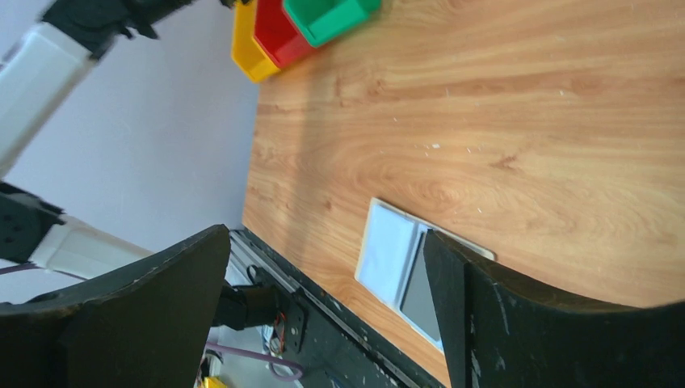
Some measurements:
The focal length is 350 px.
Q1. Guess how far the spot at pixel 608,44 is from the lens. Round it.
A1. The spot at pixel 608,44 sits about 9 inches away.

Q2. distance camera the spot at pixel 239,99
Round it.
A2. I'd say 31 inches.

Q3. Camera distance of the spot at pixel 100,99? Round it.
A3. I'd estimate 26 inches.

